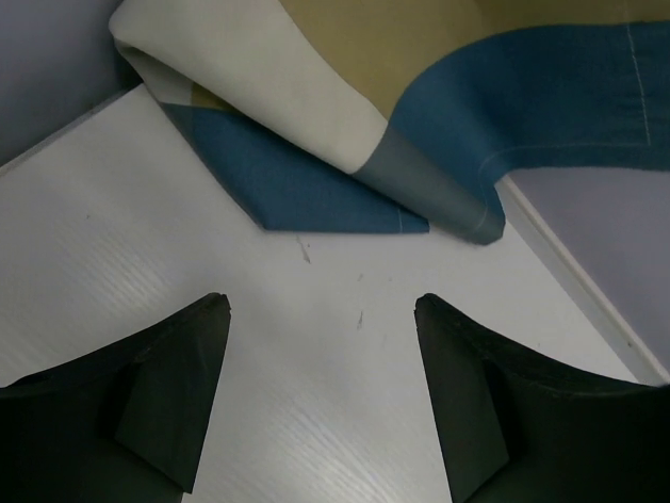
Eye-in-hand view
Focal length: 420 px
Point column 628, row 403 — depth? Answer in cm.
4.2 cm.
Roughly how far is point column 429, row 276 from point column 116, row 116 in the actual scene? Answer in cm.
21.3 cm.
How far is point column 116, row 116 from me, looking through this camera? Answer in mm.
226 mm.
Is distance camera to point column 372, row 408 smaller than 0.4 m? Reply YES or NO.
YES.
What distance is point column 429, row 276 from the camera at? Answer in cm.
28.5 cm.
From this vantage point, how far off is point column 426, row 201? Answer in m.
0.271 m.
